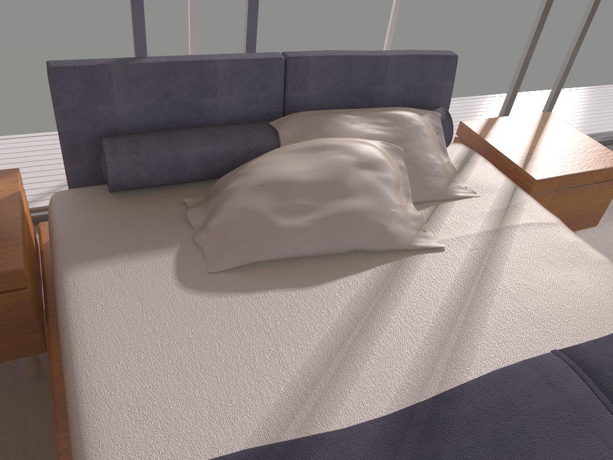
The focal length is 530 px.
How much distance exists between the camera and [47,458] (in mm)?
1690

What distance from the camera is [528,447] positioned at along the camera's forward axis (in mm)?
1252

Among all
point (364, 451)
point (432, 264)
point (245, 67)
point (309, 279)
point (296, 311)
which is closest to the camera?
point (364, 451)

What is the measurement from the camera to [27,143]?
116 inches

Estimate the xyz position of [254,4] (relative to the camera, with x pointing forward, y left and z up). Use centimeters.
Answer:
(232, 23, 98)

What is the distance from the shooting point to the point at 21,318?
166 centimetres

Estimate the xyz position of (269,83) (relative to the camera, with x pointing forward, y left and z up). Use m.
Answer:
(2.06, 0.14, 0.57)

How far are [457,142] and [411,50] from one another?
0.64 m

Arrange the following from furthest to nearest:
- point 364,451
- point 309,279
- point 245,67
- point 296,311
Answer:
point 245,67, point 309,279, point 296,311, point 364,451

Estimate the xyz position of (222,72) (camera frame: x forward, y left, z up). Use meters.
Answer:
(1.96, 0.31, 0.58)

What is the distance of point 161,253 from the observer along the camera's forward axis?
1667 millimetres

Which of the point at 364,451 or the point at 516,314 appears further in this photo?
the point at 516,314

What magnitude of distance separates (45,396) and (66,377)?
662 millimetres

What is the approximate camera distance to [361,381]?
4.51ft

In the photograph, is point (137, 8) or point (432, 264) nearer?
point (432, 264)

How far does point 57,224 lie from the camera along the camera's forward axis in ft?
5.66

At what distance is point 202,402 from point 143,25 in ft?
5.16

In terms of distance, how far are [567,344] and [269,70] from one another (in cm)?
140

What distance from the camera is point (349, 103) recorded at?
224cm

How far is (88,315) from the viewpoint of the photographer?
1.44 meters

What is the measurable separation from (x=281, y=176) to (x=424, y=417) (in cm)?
87

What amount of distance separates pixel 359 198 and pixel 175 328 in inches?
29.1
